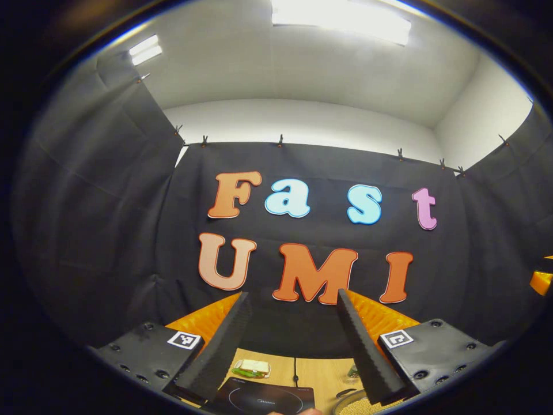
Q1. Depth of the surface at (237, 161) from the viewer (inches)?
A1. ~43.1 in

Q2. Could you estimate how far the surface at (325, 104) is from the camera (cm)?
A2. ~198.2 cm

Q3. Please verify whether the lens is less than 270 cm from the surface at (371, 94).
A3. Yes

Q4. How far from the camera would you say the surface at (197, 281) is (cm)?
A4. ~79.8 cm

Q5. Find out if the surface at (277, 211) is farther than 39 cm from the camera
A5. Yes

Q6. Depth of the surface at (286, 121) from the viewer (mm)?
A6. ~1931 mm

